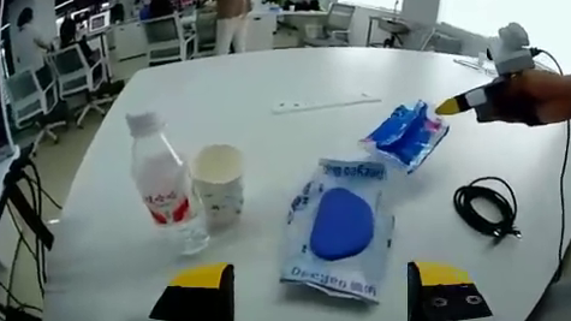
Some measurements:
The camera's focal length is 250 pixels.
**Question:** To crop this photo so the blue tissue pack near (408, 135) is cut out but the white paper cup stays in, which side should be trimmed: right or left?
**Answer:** right

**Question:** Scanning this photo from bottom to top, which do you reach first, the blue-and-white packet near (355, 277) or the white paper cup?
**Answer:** the blue-and-white packet

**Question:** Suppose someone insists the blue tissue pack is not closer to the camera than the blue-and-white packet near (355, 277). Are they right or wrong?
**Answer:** right

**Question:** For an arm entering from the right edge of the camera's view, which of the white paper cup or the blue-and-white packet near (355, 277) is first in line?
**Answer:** the blue-and-white packet

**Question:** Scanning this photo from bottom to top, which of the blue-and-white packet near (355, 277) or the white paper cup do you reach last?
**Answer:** the white paper cup

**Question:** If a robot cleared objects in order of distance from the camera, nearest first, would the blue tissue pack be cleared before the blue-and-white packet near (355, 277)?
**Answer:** no

